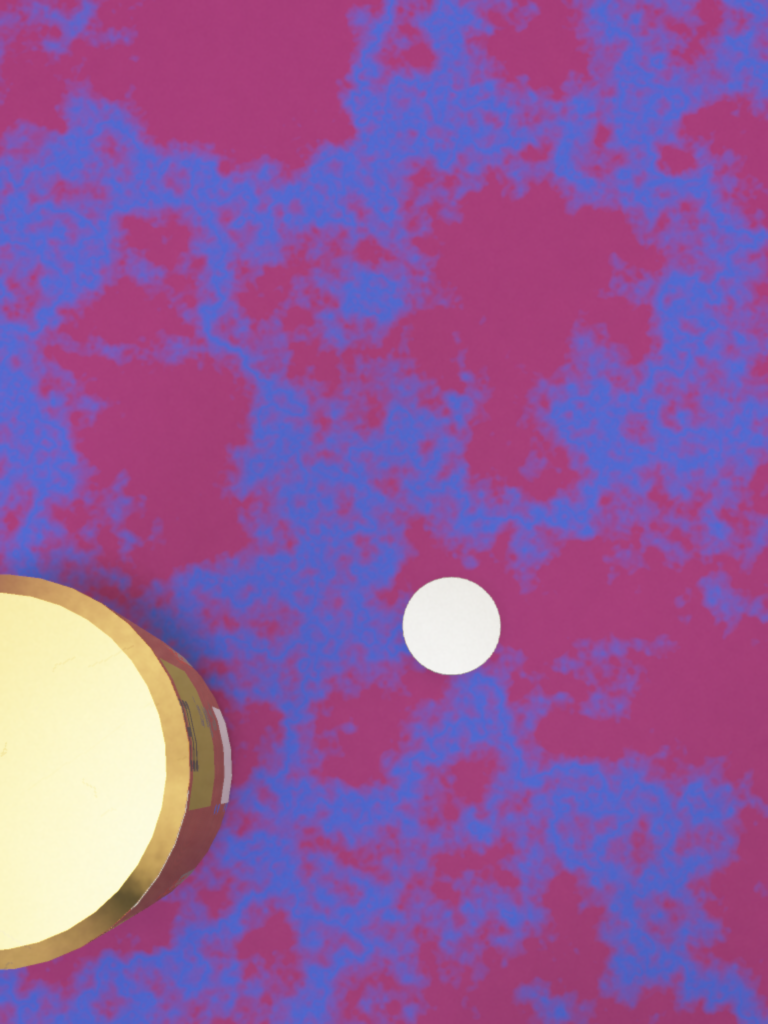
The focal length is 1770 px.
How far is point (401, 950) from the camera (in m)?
0.434
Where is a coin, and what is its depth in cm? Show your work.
Location: (451, 626)
Edge pixels: (417, 591), (485, 660)
Apparent span = sqrt((485 - 417)**2 + (660 - 591)**2) = 97 px
Real span ~ 2.4 cm
Distance = focal length * real span / apparent span = 1770 * 2.4 / 97 = 43.8 cm
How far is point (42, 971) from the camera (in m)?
0.432
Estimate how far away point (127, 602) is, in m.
0.445
